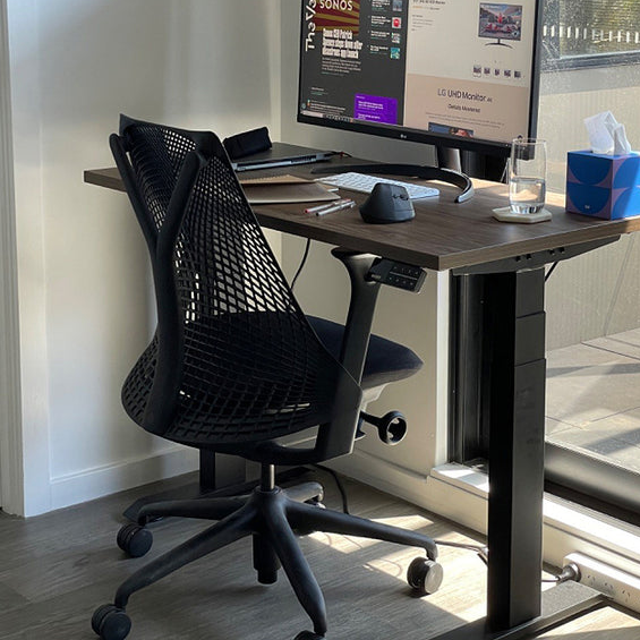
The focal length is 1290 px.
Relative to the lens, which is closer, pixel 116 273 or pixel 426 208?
pixel 426 208

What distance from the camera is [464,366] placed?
3.08 metres

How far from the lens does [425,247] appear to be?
2.14 meters

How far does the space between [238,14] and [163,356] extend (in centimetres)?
124

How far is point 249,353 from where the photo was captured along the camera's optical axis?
2316 mm

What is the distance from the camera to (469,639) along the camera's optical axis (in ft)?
7.97

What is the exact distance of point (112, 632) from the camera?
249 centimetres

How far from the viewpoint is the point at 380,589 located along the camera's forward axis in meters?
2.71

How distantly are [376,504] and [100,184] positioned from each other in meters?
1.03

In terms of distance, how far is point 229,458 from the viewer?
3218mm

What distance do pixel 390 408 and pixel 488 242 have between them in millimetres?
1100

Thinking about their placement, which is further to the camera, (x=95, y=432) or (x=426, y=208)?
(x=95, y=432)

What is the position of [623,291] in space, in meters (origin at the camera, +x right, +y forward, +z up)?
(0.65, 2.75, 0.06)

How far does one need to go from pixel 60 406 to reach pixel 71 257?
0.36 m

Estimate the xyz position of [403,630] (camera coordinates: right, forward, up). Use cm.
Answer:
(16, 254, -61)

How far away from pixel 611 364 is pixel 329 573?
2.48 ft

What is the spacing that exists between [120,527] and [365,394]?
2.84 ft

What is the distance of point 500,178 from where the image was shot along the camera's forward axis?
2.91 meters

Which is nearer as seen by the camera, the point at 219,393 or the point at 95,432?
the point at 219,393

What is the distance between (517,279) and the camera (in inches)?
90.2

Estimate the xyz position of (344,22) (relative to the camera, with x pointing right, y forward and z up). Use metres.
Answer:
(0.05, 2.79, 0.64)
